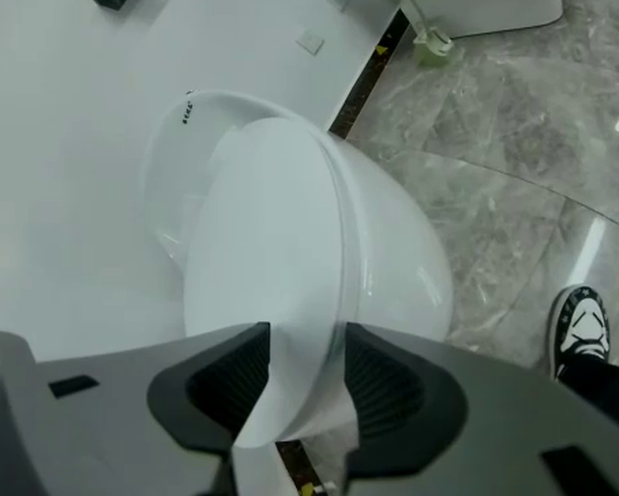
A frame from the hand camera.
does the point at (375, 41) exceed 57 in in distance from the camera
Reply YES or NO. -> NO
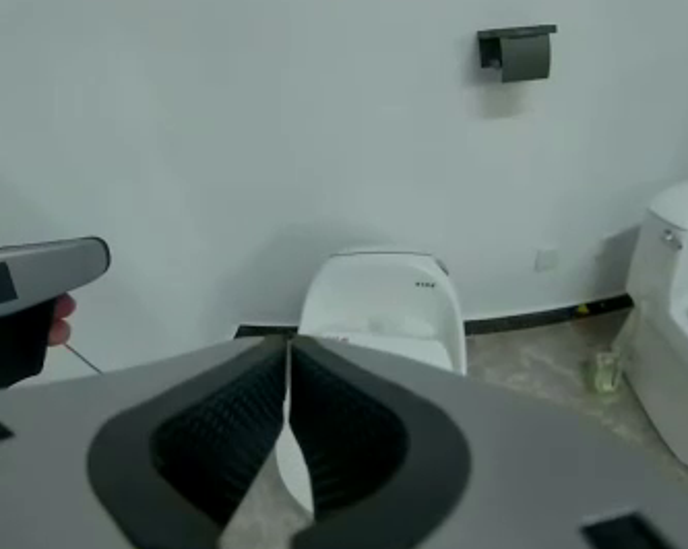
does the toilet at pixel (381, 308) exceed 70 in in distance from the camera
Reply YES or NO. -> NO
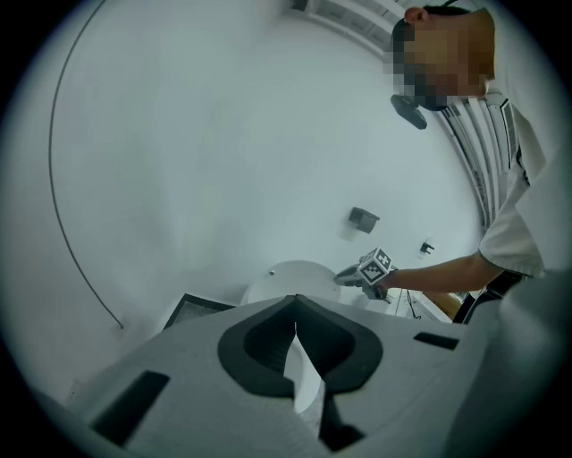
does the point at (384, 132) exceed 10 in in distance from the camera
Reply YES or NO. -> YES
